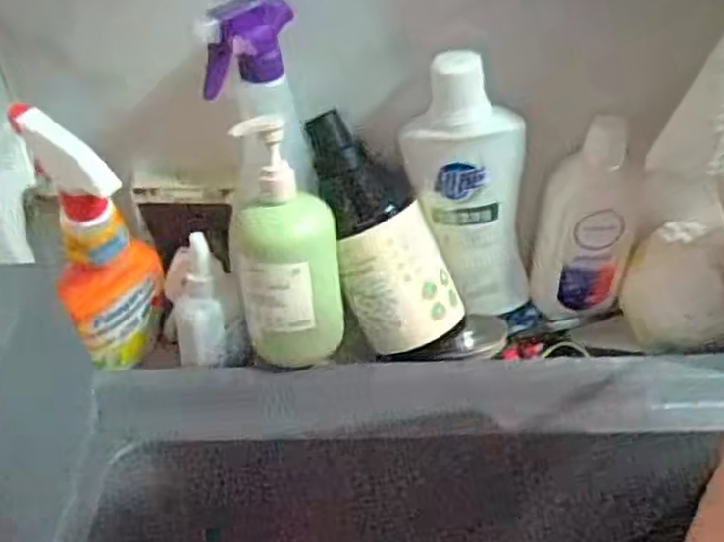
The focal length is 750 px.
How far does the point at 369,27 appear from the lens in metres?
0.612

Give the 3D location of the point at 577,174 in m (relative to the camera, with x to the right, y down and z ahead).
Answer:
(0.170, -0.076, 0.605)

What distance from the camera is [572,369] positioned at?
23.43 inches

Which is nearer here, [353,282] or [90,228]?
[90,228]

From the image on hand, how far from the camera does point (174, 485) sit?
57.7 cm

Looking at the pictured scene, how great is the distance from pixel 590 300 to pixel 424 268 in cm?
16.6

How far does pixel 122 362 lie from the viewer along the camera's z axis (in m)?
0.639

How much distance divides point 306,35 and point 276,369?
27.1 cm

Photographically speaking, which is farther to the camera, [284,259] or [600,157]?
[600,157]

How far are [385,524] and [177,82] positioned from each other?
1.330 feet

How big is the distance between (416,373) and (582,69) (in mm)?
303

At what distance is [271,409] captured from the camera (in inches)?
22.80

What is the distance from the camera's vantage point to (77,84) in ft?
1.981

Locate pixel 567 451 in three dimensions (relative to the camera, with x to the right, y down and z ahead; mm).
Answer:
(157, 139, 577)

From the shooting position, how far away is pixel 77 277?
556 millimetres

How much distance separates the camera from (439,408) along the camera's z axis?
0.573 m

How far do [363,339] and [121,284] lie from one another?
20.5cm

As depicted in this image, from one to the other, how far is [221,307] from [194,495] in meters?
0.152

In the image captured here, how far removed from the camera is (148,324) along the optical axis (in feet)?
2.084

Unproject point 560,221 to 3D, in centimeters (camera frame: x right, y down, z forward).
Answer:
(16.3, -4.0, 62.7)

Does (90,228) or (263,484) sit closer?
(90,228)
